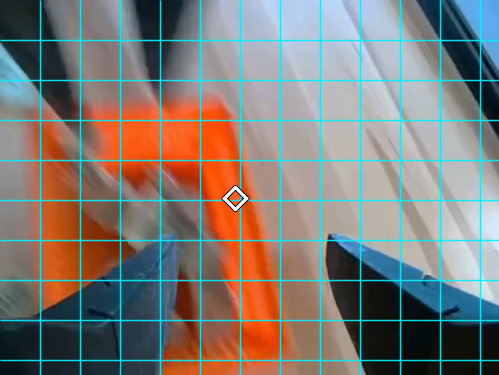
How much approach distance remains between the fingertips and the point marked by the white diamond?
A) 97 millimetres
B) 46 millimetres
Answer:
A) 97 millimetres
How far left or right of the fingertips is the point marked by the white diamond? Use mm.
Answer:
left by 4 millimetres
